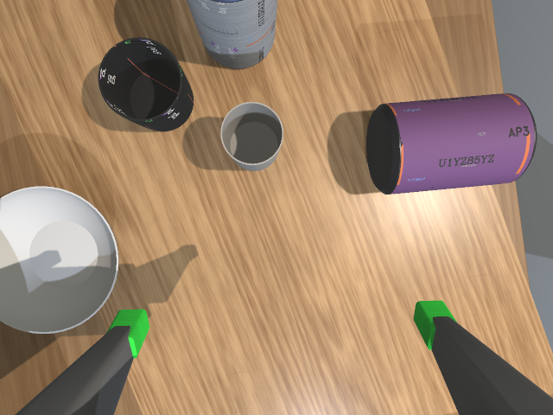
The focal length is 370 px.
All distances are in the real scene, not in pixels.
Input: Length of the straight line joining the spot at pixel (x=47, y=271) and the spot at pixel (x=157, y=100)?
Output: Around 0.18 m
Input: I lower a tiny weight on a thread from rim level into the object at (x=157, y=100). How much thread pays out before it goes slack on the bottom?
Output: Around 0.06 m
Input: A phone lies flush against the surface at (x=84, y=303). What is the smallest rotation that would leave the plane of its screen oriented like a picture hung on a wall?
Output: Around 46°
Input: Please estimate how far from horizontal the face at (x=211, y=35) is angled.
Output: Around 90°
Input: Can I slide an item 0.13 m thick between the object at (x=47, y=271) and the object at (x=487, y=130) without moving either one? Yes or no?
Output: Yes
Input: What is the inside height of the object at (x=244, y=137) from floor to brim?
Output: Around 0.07 m
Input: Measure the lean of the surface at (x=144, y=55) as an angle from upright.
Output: Around 2°
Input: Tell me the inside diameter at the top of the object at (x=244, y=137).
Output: Around 0.04 m
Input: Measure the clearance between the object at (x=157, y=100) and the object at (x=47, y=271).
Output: Around 0.07 m
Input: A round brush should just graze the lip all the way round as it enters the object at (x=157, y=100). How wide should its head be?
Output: Around 0.06 m
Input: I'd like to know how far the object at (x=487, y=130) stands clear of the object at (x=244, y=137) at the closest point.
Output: Around 0.08 m
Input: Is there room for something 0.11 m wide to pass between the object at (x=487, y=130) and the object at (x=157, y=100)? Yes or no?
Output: Yes
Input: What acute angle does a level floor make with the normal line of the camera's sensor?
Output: Around 87°
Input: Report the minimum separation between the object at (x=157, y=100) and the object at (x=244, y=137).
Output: Around 0.04 m
